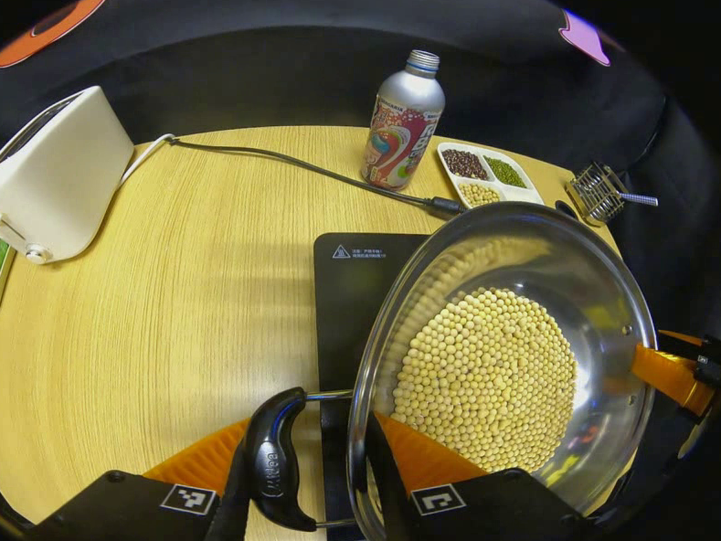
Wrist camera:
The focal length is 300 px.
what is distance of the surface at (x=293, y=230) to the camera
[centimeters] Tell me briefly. Somewhere near 25.5 centimeters.
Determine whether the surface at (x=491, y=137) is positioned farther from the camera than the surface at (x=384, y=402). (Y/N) Y
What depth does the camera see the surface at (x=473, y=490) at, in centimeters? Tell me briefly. Somewhere near 6.0 centimeters.
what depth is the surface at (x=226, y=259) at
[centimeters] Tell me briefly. The surface at (x=226, y=259) sits about 22.8 centimeters away.
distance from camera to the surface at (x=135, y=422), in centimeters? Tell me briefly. Maybe 14.3 centimeters.
